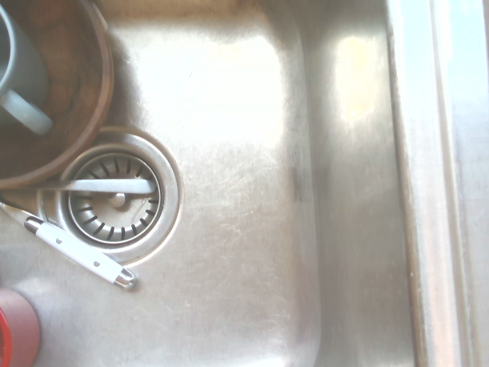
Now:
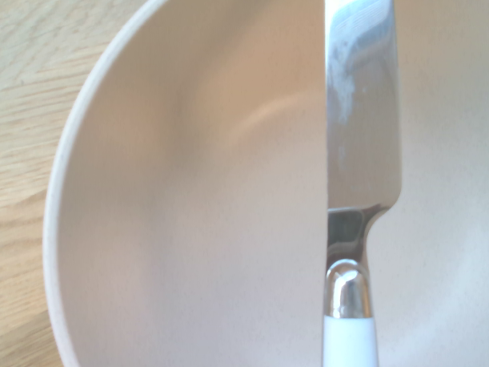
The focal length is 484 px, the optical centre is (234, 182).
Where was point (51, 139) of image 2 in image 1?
out of view
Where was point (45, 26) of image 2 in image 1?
out of view
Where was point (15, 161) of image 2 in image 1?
out of view
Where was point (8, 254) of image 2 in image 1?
out of view
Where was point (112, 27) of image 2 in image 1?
out of view
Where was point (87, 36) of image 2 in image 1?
out of view
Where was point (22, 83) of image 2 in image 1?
out of view
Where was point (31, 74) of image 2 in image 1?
out of view
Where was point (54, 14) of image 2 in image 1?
out of view
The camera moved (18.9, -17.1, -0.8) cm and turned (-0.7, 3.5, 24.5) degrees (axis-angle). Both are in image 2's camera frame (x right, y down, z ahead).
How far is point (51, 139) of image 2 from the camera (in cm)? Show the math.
Same point in image 1: out of view, so can't triangulate
Estimated depth ≈ 22.2 cm
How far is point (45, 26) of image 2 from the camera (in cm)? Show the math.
Same point in image 1: out of view, so can't triangulate
Estimated depth ≈ 22.4 cm
